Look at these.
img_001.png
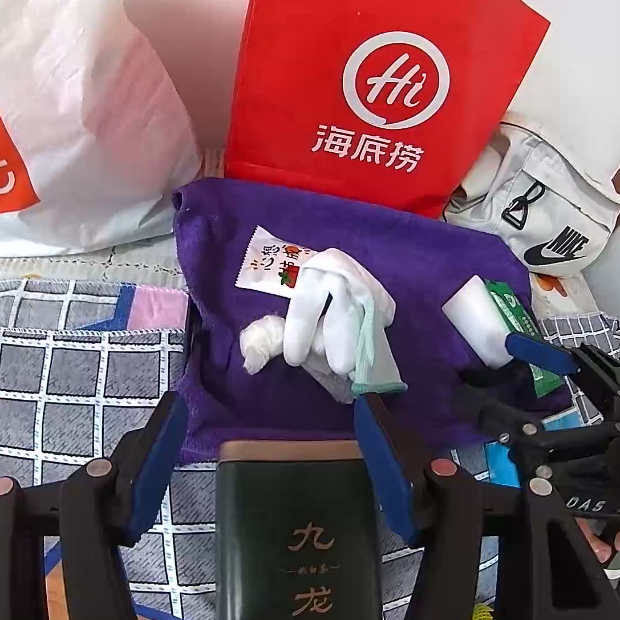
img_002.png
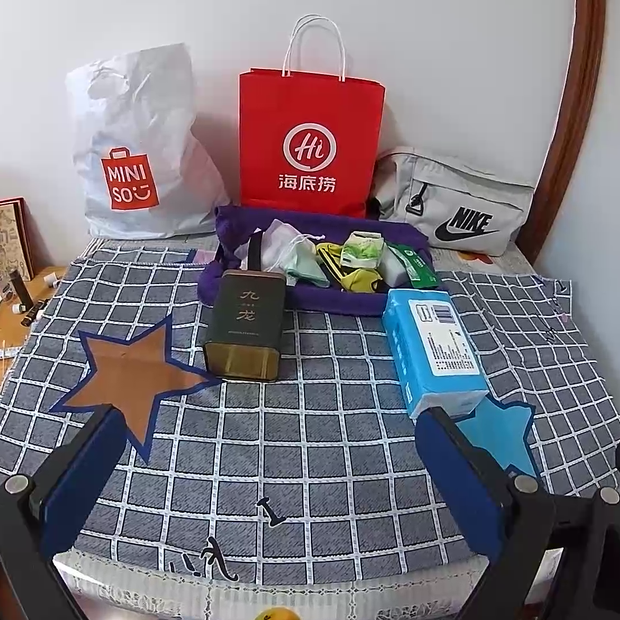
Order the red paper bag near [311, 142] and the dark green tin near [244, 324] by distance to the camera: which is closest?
The dark green tin.
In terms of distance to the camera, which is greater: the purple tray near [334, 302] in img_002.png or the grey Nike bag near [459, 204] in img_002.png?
The grey Nike bag.
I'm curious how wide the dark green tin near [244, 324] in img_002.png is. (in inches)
3.0 inches.
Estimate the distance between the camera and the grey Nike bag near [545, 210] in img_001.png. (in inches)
11.8 inches.
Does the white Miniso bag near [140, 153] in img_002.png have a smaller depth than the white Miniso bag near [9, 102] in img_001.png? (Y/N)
N.
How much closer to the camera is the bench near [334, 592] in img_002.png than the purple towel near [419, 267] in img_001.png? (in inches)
3.7 inches.
